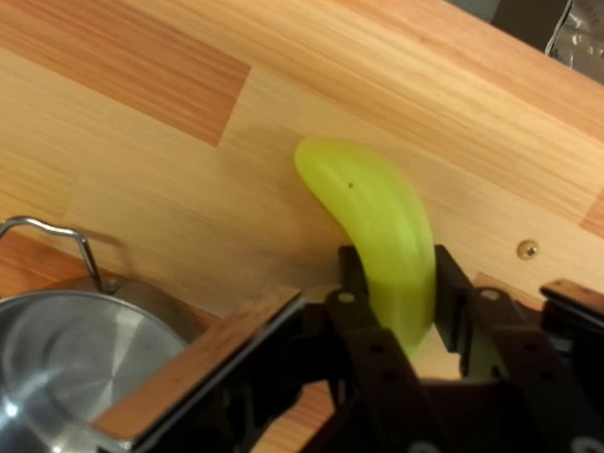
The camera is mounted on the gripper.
[INFO] depth reading for the point at (x=340, y=218): 16.0 cm
[INFO] lens-to-point at (x=35, y=126) distance: 16.8 cm
[INFO] spatial distance the metal pot @ (x=53, y=368) to the point at (x=340, y=218): 13.2 cm
[INFO] farther from camera (the metal pot @ (x=53, y=368) vs the point at (x=504, y=353)): the metal pot @ (x=53, y=368)
[INFO] camera range to the point at (x=6, y=229): 17.6 cm
[INFO] viewer distance to the point at (x=21, y=300): 16.2 cm
[INFO] the point at (x=124, y=173) / the point at (x=21, y=300) distance: 5.5 cm
